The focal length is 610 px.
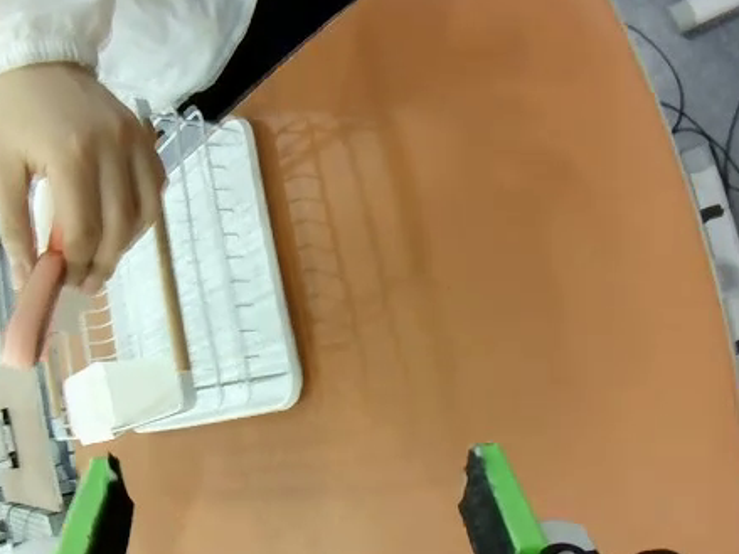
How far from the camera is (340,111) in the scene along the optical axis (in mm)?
549

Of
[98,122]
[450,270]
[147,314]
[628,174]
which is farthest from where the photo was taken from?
[147,314]

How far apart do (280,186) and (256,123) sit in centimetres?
8.5

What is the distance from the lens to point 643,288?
0.360 meters

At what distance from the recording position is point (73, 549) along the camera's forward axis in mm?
93

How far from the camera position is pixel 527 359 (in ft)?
1.375

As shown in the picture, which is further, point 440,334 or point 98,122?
point 440,334

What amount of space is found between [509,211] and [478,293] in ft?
0.215

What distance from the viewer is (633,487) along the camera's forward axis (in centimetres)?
35.9

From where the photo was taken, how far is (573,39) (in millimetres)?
387

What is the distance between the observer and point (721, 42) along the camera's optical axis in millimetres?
994

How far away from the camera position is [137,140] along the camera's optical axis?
34.2 cm

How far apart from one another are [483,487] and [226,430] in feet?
2.045

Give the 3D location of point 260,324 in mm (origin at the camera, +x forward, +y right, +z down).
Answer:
(614, -112, 48)

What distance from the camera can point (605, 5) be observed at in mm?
367

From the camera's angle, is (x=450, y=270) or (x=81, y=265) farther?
(x=450, y=270)

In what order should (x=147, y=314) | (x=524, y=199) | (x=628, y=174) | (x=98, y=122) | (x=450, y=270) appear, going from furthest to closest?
(x=147, y=314), (x=450, y=270), (x=524, y=199), (x=628, y=174), (x=98, y=122)

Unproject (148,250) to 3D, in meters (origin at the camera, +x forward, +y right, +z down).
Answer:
(0.828, -0.313, -0.041)

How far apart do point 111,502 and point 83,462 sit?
3.836 feet

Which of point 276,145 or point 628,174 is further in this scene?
point 276,145

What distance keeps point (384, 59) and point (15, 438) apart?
7.344 ft

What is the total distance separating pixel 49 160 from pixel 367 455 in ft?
1.201

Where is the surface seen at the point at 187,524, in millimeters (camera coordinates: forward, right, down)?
(784, -254, 350)
